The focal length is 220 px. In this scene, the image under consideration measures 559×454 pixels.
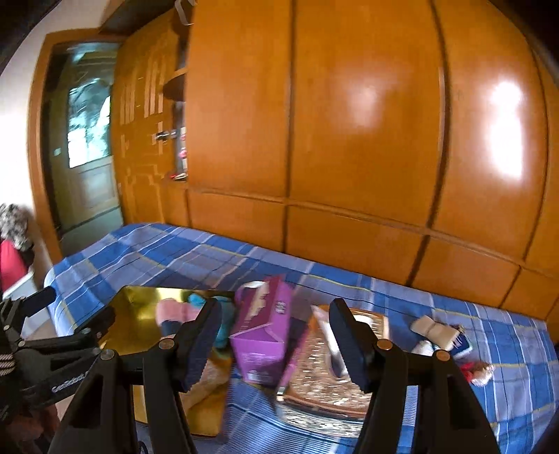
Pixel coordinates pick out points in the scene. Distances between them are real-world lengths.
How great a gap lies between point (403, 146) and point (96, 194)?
3.79m

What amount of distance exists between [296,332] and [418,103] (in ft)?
1.83

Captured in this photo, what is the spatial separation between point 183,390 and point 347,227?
530mm

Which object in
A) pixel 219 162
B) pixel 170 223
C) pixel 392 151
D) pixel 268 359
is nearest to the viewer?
pixel 268 359

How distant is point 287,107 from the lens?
1.511 feet

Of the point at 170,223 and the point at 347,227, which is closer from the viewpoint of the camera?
the point at 347,227

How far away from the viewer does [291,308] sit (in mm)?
428

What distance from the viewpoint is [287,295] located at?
27.7 centimetres

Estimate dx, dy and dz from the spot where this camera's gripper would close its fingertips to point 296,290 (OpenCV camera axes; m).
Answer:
(0.046, 0.069, 0.347)

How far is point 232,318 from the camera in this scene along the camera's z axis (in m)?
0.34

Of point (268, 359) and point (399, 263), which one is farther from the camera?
point (399, 263)

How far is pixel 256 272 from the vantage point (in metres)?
0.53

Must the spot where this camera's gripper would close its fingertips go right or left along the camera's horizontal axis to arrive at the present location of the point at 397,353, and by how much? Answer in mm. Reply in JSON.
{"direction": "right", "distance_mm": 46}

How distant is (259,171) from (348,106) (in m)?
0.30

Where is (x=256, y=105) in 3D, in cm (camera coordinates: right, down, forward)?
(-5.0, -37.0, 48.9)

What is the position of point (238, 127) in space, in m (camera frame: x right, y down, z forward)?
(-0.103, -0.328, 0.537)

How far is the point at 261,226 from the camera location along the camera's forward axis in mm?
643

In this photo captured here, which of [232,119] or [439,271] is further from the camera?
[232,119]

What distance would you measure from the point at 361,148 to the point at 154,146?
1352 millimetres

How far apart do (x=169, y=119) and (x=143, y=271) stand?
1.07 meters

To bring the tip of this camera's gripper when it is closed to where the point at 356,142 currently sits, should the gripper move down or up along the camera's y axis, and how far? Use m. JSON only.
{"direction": "up", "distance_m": 0.271}

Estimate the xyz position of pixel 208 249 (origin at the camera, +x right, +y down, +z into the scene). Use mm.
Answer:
(-202, 17, 630)

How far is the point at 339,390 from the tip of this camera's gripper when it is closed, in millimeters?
140

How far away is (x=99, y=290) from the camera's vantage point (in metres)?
0.42

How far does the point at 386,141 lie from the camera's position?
0.40 metres

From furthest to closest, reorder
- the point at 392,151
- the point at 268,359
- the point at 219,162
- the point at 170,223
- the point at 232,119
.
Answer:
the point at 170,223 → the point at 219,162 → the point at 232,119 → the point at 392,151 → the point at 268,359

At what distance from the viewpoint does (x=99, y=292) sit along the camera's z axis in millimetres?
414
